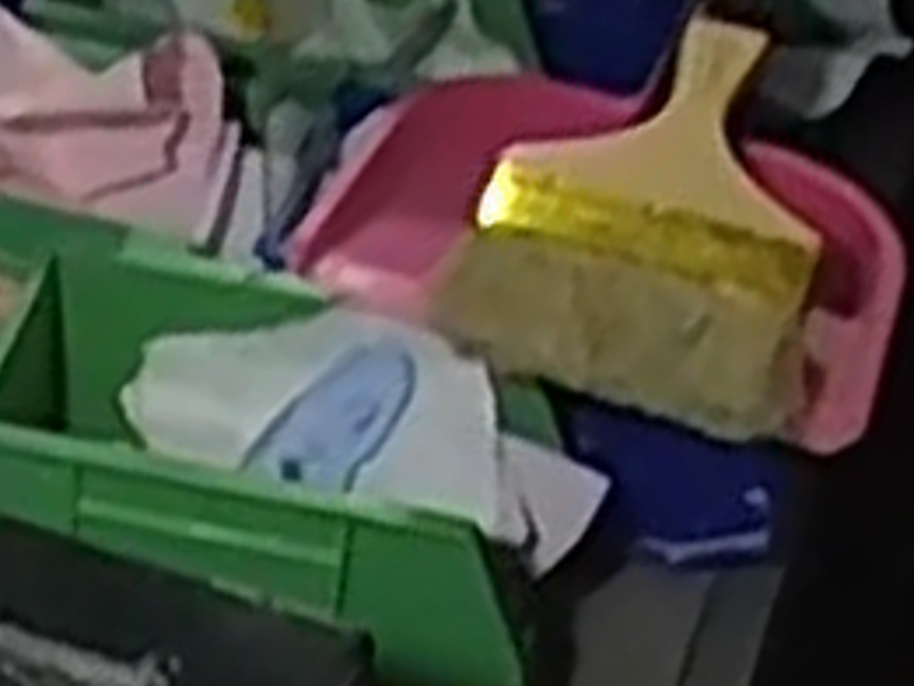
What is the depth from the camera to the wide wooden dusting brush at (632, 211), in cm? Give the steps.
Edge pixels: (701, 11), (701, 432)
Actual size across the line of sight ≈ 12.5 cm
Size in pixels = 432 - 11 = 421 px
Focal length ≈ 2610 px
Depth = focal length * actual size / size in pixels = 2610 * 12.5 / 421 = 77.5 cm
